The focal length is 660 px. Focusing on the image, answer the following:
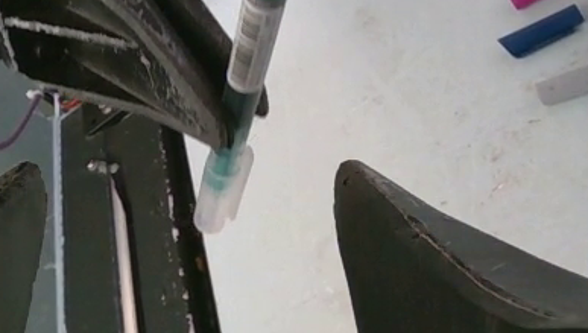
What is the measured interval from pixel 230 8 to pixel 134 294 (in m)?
0.24

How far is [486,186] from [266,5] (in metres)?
0.25

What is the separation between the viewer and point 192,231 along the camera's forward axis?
18.75 inches

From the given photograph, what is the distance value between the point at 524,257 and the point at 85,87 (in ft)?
0.47

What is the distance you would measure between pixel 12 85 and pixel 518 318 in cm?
72.0

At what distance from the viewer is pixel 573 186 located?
33.9 centimetres

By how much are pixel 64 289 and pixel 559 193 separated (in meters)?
0.37

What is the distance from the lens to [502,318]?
7.2 cm

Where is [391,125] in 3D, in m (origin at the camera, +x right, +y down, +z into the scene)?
(0.057, -0.026, 0.408)

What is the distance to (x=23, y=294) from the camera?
0.411 feet

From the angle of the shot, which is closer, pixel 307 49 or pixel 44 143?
pixel 307 49

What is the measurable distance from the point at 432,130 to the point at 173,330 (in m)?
0.21

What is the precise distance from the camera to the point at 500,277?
0.09 m

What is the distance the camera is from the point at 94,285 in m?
0.50

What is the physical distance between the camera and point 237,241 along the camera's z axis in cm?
44.1

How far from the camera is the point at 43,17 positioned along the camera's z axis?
0.18 meters

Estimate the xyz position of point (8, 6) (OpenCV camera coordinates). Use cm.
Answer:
(-8.5, -4.7, 18.2)

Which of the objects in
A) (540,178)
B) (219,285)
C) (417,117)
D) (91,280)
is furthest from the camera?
(91,280)

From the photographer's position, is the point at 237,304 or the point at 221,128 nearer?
the point at 221,128

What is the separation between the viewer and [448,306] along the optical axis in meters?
0.09

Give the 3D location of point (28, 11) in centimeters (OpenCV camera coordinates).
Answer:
(-8.1, -4.7, 18.6)

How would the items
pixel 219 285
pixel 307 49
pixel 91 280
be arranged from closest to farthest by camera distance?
pixel 219 285 → pixel 307 49 → pixel 91 280

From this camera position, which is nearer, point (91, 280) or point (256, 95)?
point (256, 95)
